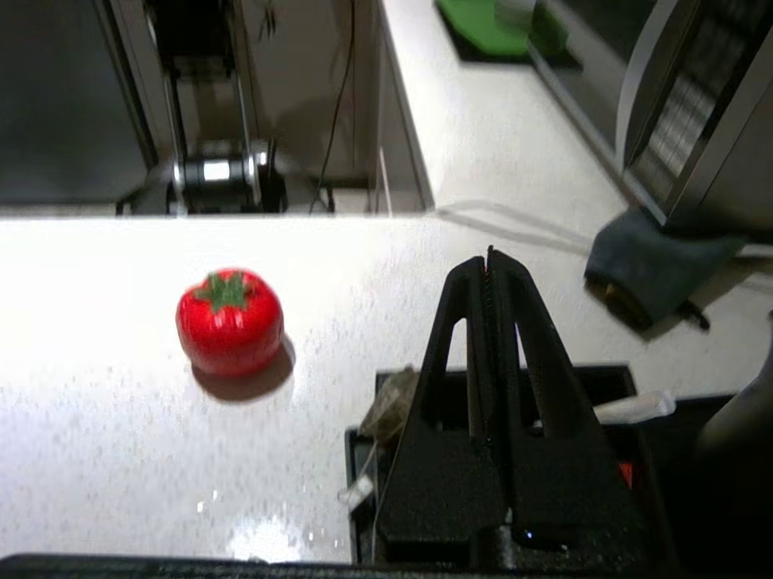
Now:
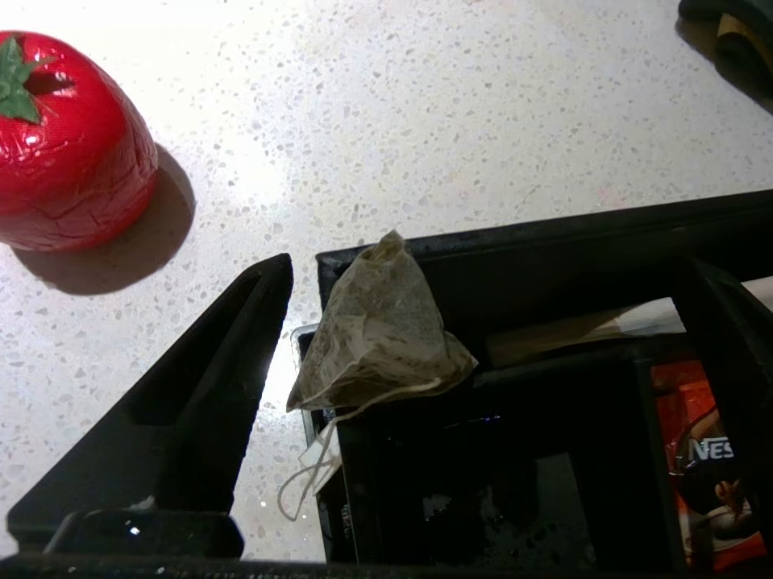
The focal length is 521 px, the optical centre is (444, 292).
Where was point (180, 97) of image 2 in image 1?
[295, 303]
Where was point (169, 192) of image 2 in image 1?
[281, 354]
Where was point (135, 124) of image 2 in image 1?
[281, 315]
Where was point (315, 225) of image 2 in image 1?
[361, 378]
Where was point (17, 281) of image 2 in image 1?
[193, 391]
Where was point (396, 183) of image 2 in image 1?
[410, 359]
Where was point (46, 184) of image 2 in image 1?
[241, 338]
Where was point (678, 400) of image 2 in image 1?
hidden
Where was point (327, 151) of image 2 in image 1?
[373, 339]
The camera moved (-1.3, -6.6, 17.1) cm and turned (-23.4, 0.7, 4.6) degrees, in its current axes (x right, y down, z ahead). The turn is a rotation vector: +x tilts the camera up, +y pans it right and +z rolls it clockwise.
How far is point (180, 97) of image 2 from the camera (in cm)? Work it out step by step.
Same point in image 1: (295, 303)
Lens distortion: small
With the camera's turn undone = (295, 303) rotated by (23.4, -0.7, -4.6) degrees = (269, 93)
Parallax in x = 269 - 180 = 89 px
Pixels from centre = 269 - 444 = -175 px
Depth = (focal length × move right - pixels from centre × move ahead) / parallax = (521 × (-1.3) - (-175) × 17.1) / 89 = (-677.3 - (-2992.5)) / 89 = 2315.2 / 89 = 26.0 cm
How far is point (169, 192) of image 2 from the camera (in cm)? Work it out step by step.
Same point in image 1: (281, 354)
Lens distortion: small
With the camera's turn undone = (281, 354) rotated by (23.4, -0.7, -4.6) degrees = (266, 151)
Parallax in x = 266 - 169 = 97 px
Pixels from centre = 266 - 444 = -178 px
Depth = (focal length × move right - pixels from centre × move ahead) / parallax = (521 × (-1.3) - (-178) × 17.1) / 97 = (-677.3 - (-3043.8)) / 97 = 2366.5 / 97 = 24.4 cm
